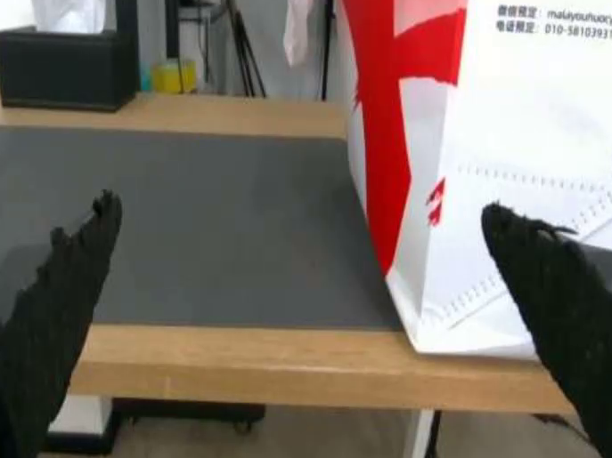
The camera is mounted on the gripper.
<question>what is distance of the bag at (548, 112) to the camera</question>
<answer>In camera coordinates, the bag at (548, 112) has a depth of 0.227 meters.</answer>
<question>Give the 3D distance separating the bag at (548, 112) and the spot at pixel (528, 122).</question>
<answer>The 3D distance between the bag at (548, 112) and the spot at pixel (528, 122) comes to 0.009 meters.</answer>
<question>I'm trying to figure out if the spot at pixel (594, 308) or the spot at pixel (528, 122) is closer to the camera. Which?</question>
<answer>Of the spot at pixel (528, 122) and the spot at pixel (594, 308), the one nearer the lens is the spot at pixel (594, 308).</answer>
